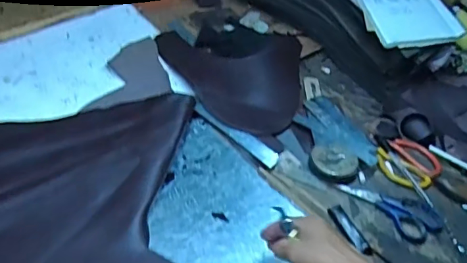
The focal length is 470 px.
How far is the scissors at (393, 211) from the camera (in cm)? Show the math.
Edges: (341, 184), (420, 243)
Real size across the view ≈ 15.0 cm
Apparent size = sqrt((420 - 341)^2 + (243 - 184)^2) = 99 px
Distance from the camera = focal length * real size / apparent size = 470 * 15.0 / 99 = 71.2 cm
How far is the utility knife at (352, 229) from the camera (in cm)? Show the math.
Edges: (331, 207), (368, 255)
Real size across the view ≈ 8.9 cm
Apparent size = sqrt((368 - 331)^2 + (255 - 207)^2) = 61 px
Distance from the camera = focal length * real size / apparent size = 470 * 8.9 / 61 = 68.6 cm
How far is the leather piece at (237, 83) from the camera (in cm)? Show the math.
Edges: (158, 52), (300, 52)
Real size across the view ≈ 26.4 cm
Apparent size = 300 - 158 = 142 px
Distance from the camera = focal length * real size / apparent size = 470 * 26.4 / 142 = 87.4 cm
